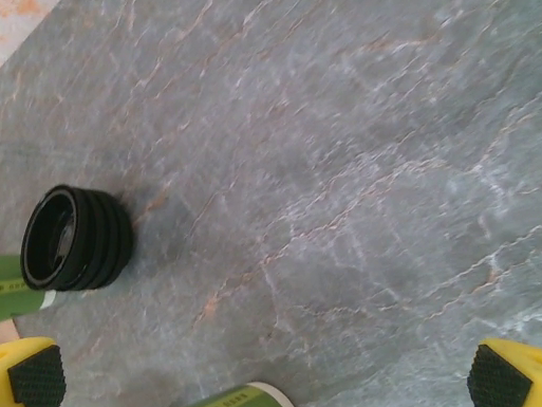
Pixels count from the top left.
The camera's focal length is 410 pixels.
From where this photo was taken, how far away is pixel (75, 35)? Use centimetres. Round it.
42
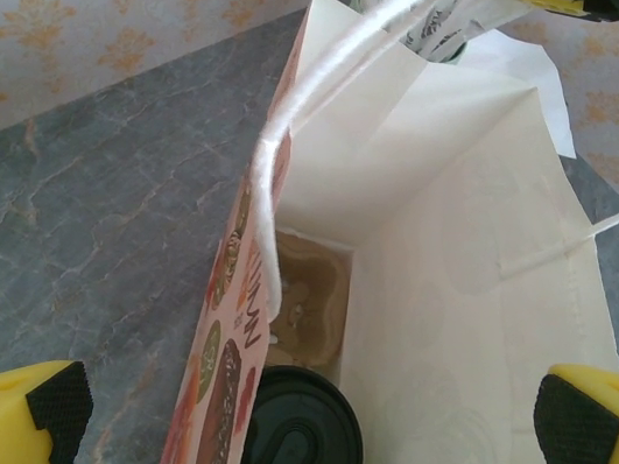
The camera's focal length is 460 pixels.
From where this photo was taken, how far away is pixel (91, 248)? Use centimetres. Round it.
38
